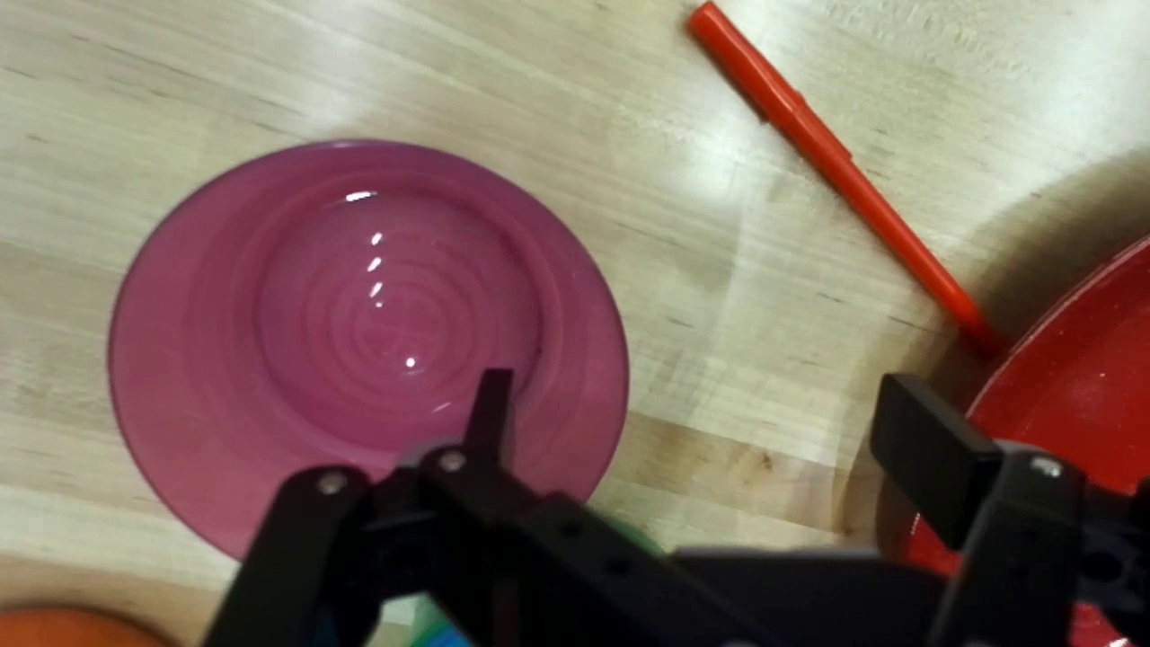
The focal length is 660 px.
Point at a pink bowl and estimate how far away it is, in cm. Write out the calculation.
Position in the image: (386, 305)
Edge pixels: (108, 380), (610, 294)
Size in pixels = sqrt((610 - 108)^2 + (380 - 294)^2) = 509 px
True size ≈ 14.7 cm
Distance = focal length * true size / size in pixels = 660 * 14.7 / 509 = 19.1 cm
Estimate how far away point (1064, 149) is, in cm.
20.5
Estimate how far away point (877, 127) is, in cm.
19.6
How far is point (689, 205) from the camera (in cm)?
19.8
